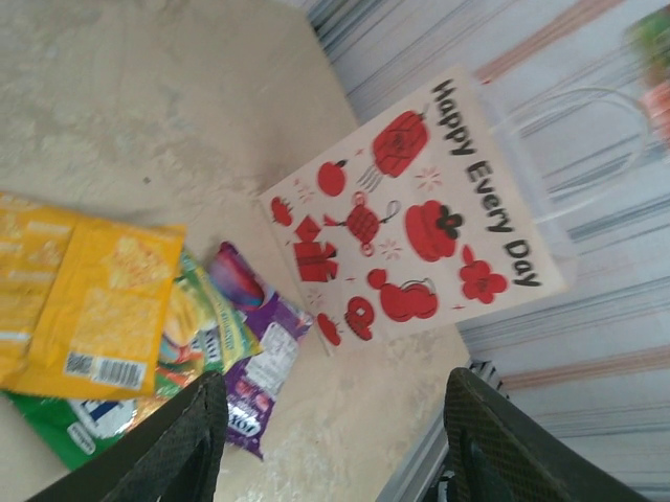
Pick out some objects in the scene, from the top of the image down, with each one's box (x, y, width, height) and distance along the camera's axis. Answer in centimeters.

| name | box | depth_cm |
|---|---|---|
| striped curtain | [292, 0, 378, 501] | 68.6 |
| white printed plastic bag | [261, 68, 302, 281] | 37.7 |
| yellow snack packet | [0, 192, 81, 190] | 27.9 |
| yellow snack packet | [1, 213, 182, 187] | 26.8 |
| purple snack packet | [209, 243, 104, 216] | 36.4 |
| green snack packet | [5, 329, 218, 141] | 26.6 |

